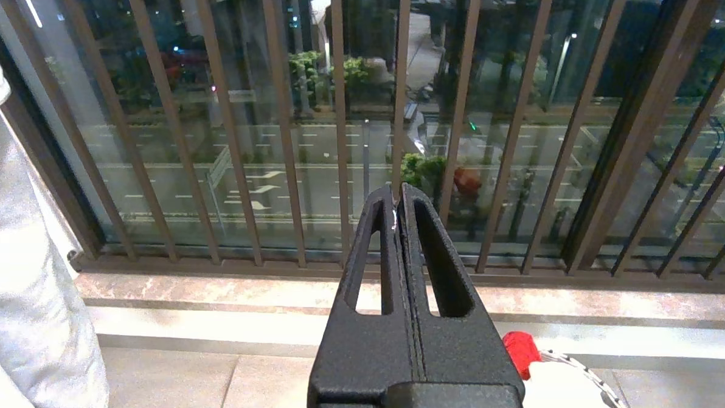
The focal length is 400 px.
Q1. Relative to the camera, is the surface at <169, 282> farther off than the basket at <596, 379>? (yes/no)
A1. yes

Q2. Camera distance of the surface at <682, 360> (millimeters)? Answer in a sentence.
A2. From the viewpoint of this photo, the surface at <682, 360> is 1185 mm away.

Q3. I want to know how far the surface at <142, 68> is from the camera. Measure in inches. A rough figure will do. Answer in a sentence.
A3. Relative to the camera, the surface at <142, 68> sits at a depth of 33 in.

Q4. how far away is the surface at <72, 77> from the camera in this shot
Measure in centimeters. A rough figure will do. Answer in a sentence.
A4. Looking through the camera, the surface at <72, 77> is about 88 cm away.

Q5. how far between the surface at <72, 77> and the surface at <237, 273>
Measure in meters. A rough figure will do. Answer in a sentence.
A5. The straight-line distance between the surface at <72, 77> and the surface at <237, 273> is 0.63 m.

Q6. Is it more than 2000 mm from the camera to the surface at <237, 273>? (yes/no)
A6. no

